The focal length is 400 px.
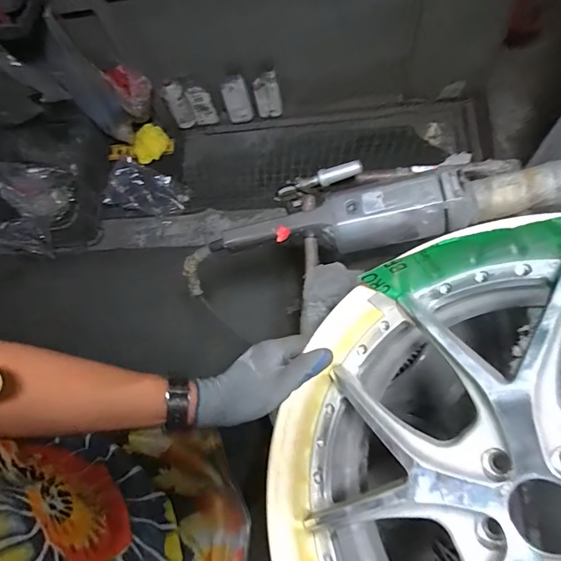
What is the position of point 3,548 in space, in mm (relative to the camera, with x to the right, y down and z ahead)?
(-141, 137, 206)

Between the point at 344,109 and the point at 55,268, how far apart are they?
4.020ft

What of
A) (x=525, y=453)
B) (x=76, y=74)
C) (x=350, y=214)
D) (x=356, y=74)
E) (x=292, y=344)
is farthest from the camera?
(x=356, y=74)

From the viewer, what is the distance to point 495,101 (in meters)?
1.444

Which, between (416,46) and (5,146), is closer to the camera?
(416,46)

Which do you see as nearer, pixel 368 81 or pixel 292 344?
pixel 292 344

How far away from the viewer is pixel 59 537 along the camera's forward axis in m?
0.259

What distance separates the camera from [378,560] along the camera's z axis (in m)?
0.520

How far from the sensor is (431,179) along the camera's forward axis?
21.77 inches

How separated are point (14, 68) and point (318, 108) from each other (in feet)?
3.170

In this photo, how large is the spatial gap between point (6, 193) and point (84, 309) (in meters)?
0.474

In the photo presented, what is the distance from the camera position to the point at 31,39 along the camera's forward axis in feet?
3.458

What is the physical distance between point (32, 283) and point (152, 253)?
1.571 ft

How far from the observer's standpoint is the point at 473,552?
36.1 cm

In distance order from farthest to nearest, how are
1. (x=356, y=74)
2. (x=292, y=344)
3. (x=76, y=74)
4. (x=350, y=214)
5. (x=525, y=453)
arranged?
(x=356, y=74), (x=76, y=74), (x=350, y=214), (x=292, y=344), (x=525, y=453)

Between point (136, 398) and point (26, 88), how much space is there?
1275 mm

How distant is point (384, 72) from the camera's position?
1369 millimetres

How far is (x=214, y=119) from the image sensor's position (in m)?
1.531

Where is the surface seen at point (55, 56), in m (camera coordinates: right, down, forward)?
(-0.641, -0.637, 1.147)

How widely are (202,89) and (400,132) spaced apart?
720 millimetres

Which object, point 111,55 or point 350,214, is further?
point 111,55

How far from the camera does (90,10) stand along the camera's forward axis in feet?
3.834

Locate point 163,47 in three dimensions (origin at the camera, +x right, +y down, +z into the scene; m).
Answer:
(-0.375, -0.745, 1.293)
